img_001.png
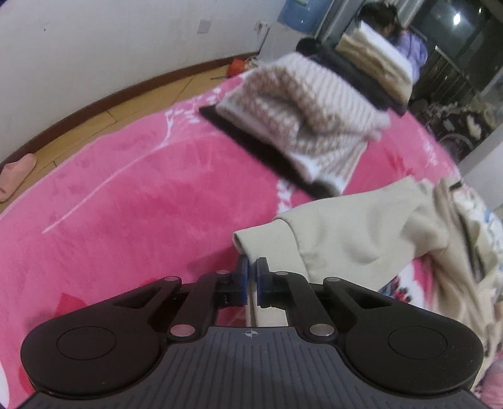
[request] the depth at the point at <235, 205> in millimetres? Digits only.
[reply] 274
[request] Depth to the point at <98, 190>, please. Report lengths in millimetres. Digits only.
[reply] 223
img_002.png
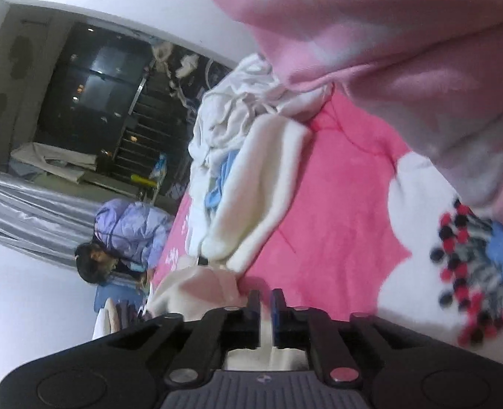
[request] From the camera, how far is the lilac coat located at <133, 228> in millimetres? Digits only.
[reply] 1193
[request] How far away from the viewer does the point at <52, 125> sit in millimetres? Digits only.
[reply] 2646
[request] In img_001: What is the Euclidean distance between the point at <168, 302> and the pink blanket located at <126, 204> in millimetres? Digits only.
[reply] 187
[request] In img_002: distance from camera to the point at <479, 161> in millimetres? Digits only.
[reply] 69
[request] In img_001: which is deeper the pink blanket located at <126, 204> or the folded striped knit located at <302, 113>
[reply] folded striped knit
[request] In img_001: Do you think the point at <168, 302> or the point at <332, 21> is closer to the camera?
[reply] point at <168, 302>
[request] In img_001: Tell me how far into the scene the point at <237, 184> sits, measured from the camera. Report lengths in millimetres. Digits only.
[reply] 289
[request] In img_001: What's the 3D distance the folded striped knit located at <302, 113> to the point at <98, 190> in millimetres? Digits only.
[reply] 257
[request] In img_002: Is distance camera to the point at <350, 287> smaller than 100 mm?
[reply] no
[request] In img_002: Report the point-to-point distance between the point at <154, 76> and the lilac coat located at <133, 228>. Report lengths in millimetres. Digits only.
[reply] 2305
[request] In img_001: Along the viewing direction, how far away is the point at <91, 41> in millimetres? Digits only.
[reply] 542
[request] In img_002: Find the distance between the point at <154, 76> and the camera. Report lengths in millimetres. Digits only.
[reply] 2771
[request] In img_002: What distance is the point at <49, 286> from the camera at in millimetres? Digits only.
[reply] 1520
